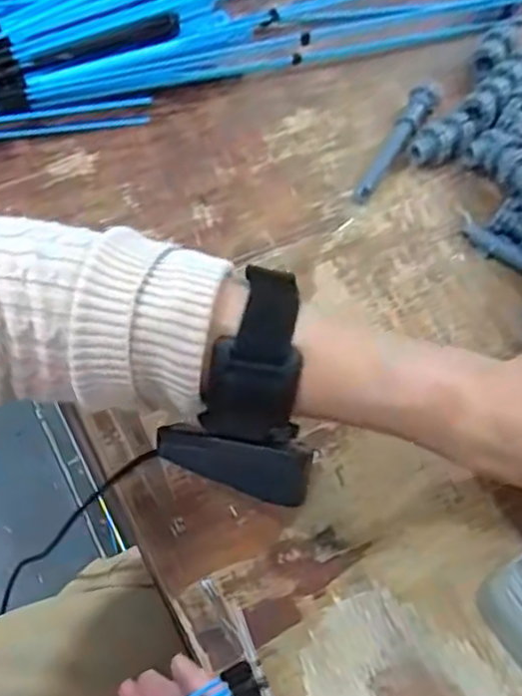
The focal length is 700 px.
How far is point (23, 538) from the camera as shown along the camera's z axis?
109.9 centimetres

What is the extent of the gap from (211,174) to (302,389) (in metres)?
0.240

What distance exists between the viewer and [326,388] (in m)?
0.278

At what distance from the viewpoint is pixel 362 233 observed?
46.5cm

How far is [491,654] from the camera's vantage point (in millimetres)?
329

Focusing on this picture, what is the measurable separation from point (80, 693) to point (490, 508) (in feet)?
0.808

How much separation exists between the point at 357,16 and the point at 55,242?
0.369m

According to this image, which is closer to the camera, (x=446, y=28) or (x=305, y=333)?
(x=305, y=333)

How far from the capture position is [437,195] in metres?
0.489

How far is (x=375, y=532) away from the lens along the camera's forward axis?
1.168 ft

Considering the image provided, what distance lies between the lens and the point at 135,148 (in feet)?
1.595

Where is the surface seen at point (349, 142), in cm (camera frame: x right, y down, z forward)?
(5.6, -12.8, 50.6)

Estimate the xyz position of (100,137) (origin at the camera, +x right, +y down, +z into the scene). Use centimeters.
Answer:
(-10.6, -13.1, 48.7)

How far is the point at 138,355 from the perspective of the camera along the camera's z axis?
27.5 centimetres

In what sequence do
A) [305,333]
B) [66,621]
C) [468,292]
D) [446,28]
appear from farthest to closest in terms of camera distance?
1. [446,28]
2. [468,292]
3. [66,621]
4. [305,333]

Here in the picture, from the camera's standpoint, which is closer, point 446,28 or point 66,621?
point 66,621

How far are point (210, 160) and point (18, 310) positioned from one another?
9.77 inches

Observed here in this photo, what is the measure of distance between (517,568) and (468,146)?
28.2 cm

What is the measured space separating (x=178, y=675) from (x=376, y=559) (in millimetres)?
135

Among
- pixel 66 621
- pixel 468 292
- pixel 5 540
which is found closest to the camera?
pixel 66 621

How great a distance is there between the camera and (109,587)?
1.355 feet

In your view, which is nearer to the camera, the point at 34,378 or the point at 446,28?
the point at 34,378

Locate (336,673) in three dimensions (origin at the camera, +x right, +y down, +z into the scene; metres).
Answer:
(0.037, 0.156, 0.315)
